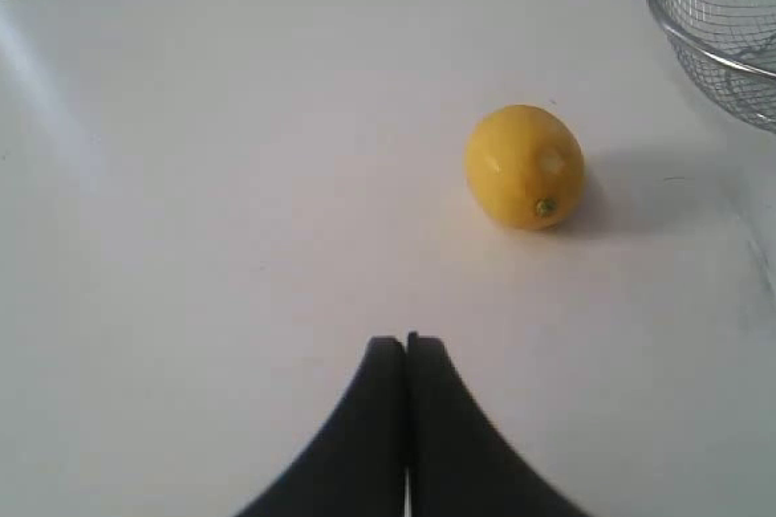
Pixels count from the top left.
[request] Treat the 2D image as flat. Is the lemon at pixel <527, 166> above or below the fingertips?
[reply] above
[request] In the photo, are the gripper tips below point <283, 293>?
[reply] yes
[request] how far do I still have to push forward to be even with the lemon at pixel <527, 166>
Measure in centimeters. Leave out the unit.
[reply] 17.0
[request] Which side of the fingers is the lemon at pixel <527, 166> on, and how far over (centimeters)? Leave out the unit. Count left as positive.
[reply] -5.5
